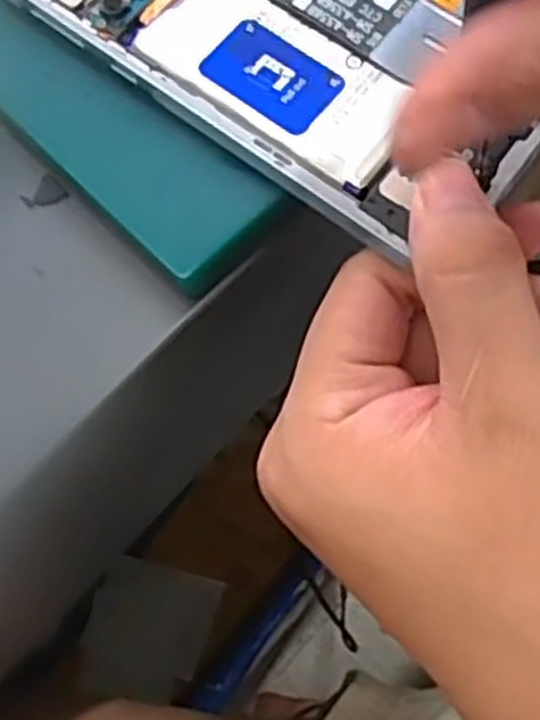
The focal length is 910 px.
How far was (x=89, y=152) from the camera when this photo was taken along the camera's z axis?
0.778 feet

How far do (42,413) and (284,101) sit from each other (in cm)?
9.9

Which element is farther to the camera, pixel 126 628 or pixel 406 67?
pixel 126 628

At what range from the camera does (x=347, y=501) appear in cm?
20.0

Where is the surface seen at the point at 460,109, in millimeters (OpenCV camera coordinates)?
(33, -43, 153)

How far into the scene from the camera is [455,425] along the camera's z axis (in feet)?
0.635

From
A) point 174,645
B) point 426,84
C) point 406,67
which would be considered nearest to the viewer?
point 426,84

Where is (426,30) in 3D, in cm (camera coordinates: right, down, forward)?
(4.1, -8.7, 23.2)

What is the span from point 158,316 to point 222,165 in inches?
1.68

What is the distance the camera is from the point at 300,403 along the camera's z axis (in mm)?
210

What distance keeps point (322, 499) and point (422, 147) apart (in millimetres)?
83

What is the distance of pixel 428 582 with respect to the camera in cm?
19.4

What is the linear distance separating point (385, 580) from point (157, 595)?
55.1cm

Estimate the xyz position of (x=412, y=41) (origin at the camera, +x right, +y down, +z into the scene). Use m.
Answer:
(0.037, -0.083, 0.231)

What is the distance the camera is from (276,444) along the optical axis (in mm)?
213

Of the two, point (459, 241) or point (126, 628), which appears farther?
point (126, 628)

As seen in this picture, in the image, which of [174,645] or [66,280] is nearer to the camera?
[66,280]

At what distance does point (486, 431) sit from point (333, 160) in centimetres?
7.9

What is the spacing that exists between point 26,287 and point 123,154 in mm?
44

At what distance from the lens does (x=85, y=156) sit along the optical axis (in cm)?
23.7

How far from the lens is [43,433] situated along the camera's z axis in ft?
0.759

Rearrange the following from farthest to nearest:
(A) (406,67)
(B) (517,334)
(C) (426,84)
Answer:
1. (A) (406,67)
2. (B) (517,334)
3. (C) (426,84)

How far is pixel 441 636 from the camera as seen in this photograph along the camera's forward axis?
7.79 inches
